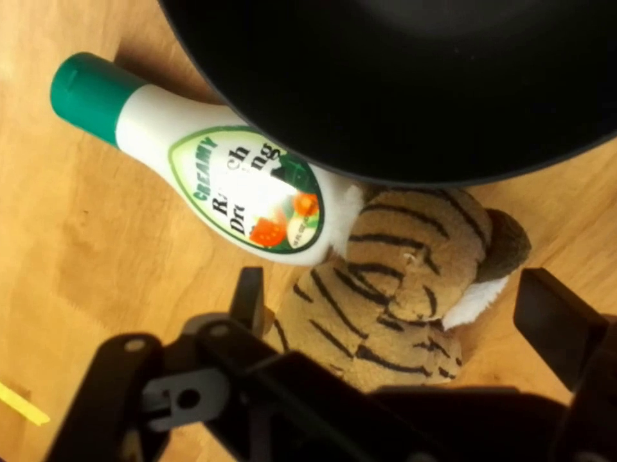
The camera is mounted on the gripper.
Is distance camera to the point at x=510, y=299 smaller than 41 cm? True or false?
true

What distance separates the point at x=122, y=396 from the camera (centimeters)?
9.0 cm

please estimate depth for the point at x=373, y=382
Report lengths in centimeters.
17.2 cm

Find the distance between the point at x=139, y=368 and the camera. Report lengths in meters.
0.098 m

